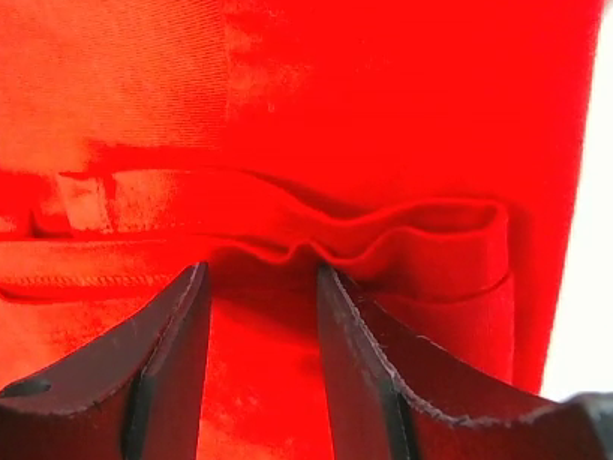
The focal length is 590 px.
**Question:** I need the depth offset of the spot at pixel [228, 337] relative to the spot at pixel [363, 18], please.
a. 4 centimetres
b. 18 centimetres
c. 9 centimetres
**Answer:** a

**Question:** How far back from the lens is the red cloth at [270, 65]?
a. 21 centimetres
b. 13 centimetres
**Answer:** b

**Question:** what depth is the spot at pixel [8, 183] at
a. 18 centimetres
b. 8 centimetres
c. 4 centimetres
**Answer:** a

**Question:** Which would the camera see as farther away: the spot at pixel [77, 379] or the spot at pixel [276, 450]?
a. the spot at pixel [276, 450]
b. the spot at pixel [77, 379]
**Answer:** a

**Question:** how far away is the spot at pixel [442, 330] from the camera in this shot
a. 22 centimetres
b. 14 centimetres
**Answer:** b

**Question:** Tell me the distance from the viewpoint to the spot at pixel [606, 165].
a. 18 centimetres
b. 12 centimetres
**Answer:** b

